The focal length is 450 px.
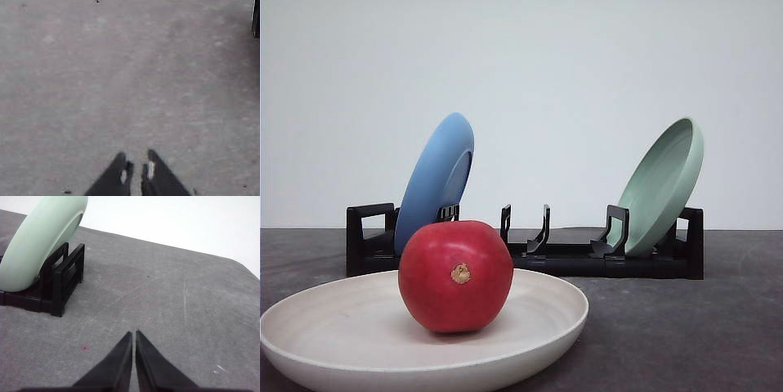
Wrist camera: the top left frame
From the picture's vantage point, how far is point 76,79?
0.350m

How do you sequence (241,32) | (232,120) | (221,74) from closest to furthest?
(232,120) < (221,74) < (241,32)

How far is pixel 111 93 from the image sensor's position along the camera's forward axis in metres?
0.335

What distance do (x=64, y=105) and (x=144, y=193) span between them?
22.6 cm

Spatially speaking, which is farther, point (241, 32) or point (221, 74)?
point (241, 32)

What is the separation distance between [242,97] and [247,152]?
0.055 m

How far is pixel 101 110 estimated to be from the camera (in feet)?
1.050

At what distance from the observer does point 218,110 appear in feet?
1.028

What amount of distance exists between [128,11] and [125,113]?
0.504ft

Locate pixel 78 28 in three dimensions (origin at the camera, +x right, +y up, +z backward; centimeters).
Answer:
(-4.8, 6.5, -41.4)

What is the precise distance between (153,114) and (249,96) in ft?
0.234

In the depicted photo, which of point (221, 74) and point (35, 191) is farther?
point (221, 74)

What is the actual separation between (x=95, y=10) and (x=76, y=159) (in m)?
0.202

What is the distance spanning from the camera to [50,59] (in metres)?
0.376

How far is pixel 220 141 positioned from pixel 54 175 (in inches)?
4.15

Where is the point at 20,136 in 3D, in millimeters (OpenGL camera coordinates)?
(-73, -26, -303)

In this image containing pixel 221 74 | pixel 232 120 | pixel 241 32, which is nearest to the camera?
pixel 232 120

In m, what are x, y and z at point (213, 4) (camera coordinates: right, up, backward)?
(0.083, 0.093, -0.438)

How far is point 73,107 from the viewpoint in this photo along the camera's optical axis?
1.066ft

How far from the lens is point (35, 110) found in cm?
32.4

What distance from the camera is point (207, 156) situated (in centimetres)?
28.0

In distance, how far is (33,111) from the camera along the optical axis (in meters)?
0.323

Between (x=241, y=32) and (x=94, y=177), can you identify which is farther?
(x=241, y=32)
